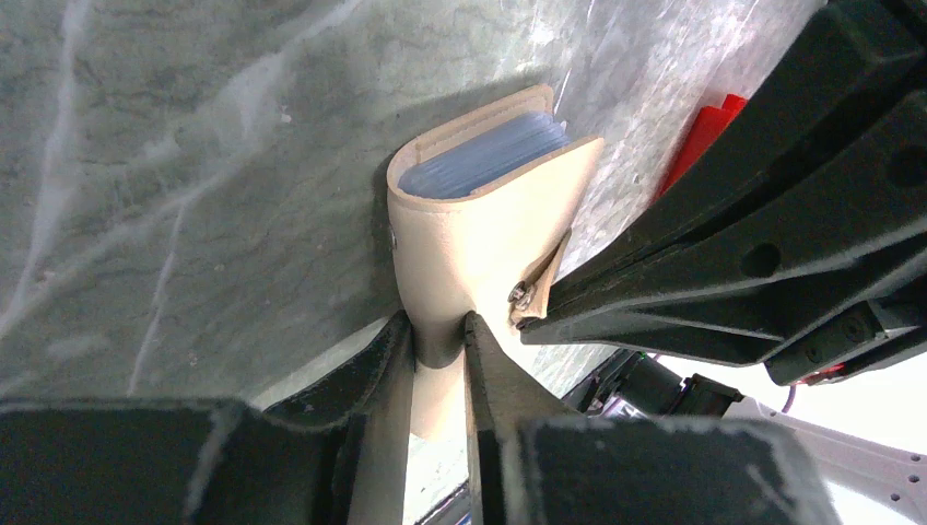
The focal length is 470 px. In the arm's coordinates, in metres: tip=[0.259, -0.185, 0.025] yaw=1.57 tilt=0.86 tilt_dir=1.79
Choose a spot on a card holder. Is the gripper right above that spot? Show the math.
Card holder: pixel (481, 216)
Where the gripper would land: (405, 294)
Gap right in the picture ≈ 0.002 m
Gap up in the picture ≈ 0.044 m
Picture right, in the arm's axes = (cos(yaw), sin(yaw)) = (cos(1.57), sin(1.57)) = (0.001, 1.000)
Picture up, in the arm's axes = (-sin(yaw), cos(yaw)) = (-1.000, 0.001)
Move = gap right * picture right + gap up * picture up = 0.002 * (0.001, 1.000) + 0.044 * (-1.000, 0.001) = (-0.044, 0.002) m
Goal = tip + move = (0.259, -0.185) + (-0.044, 0.002) = (0.215, -0.183) m
Distance to move = sqrt((-0.044)^2 + 0.002^2) = 0.044 m
Lined up (within 0.02 m)? 0.044 >= 0.02, so no
